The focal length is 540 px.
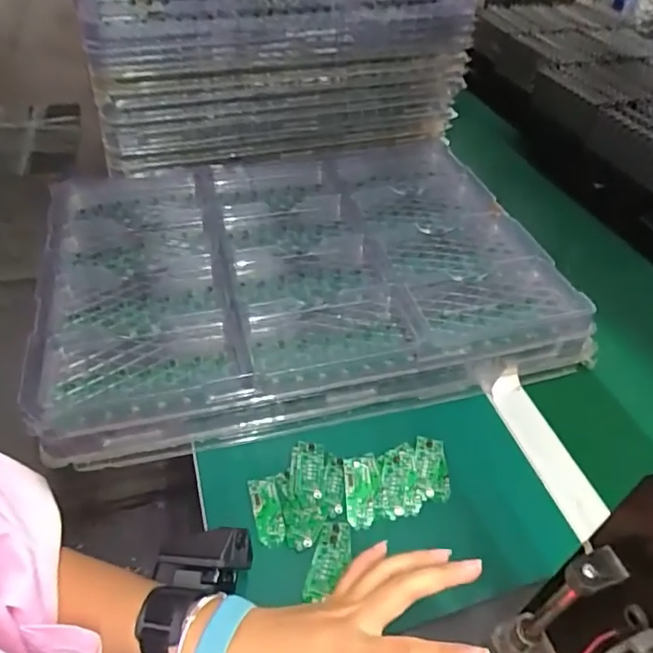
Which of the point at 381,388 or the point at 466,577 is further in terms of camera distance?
the point at 381,388

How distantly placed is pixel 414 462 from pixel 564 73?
0.813 m

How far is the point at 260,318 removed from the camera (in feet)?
1.834

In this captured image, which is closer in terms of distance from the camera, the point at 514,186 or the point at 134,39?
the point at 134,39

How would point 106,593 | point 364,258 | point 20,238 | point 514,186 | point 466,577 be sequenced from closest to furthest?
point 466,577, point 106,593, point 364,258, point 514,186, point 20,238

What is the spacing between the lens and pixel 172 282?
0.600 m

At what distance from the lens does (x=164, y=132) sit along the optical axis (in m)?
0.765

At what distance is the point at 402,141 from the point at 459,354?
1.643ft

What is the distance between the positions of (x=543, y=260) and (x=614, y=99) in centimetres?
44.9

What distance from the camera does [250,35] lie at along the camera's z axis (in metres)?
0.717

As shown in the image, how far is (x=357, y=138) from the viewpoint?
86.6cm

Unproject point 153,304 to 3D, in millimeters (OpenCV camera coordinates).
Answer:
(-182, -24, 568)

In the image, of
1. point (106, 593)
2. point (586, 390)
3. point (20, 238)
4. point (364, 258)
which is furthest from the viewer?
point (20, 238)

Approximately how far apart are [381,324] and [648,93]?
0.690 meters

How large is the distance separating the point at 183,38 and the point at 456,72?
0.430 metres

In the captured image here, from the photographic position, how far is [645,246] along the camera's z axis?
81.6 centimetres

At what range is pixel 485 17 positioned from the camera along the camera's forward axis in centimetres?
117.4

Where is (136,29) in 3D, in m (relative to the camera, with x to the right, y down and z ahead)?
(-0.240, -0.376, 0.679)

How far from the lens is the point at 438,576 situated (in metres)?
0.324

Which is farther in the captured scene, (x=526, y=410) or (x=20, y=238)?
(x=20, y=238)

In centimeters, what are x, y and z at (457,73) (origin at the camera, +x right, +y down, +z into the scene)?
(21.0, -40.4, 85.9)

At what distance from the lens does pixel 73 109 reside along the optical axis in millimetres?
1601

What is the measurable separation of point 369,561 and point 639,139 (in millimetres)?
761
